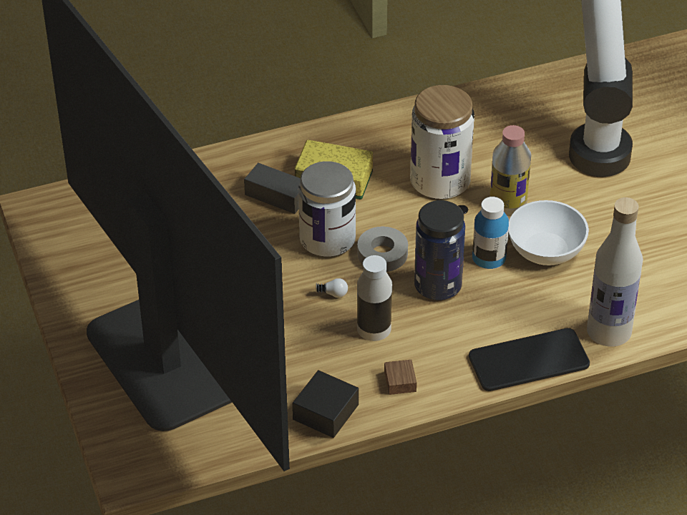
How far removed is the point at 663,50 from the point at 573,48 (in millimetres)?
1102

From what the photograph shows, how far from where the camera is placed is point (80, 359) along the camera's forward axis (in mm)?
2572

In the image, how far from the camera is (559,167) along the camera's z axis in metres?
2.826

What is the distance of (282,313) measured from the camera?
2.146 metres

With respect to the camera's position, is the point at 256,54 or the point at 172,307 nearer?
the point at 172,307

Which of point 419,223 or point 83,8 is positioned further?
point 83,8

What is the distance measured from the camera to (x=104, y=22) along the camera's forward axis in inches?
164.22

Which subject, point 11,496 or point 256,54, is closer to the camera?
point 11,496

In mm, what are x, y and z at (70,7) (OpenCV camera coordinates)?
(-333, -305, 2381)

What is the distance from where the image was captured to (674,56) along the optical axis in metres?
3.000

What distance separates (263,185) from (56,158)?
1.211 metres

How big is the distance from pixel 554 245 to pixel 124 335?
0.608 metres

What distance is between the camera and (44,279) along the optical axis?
8.773ft

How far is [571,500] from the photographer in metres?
3.278

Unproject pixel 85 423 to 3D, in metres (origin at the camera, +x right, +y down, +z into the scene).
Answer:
(-0.330, 0.212, 2.496)

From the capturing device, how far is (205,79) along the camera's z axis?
404.0cm

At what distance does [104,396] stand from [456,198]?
1.961 feet
